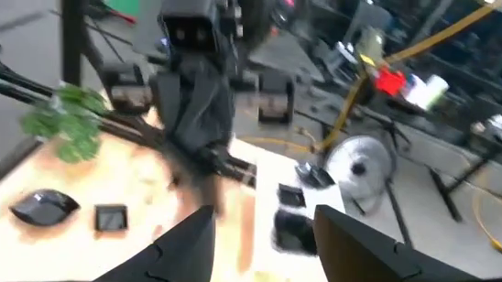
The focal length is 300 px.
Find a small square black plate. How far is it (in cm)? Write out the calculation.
Position in the image: (110, 213)
Edges: (95, 218), (126, 218)
Size in the image = 126 − 95 = 31 px
Real size ≈ 6.0 cm
Distance = focal length × real size ÷ size in the image = 300 × 6.0 ÷ 31 = 58.1 cm
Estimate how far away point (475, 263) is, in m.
2.370
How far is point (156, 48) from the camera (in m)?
1.099
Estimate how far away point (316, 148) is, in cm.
265.4
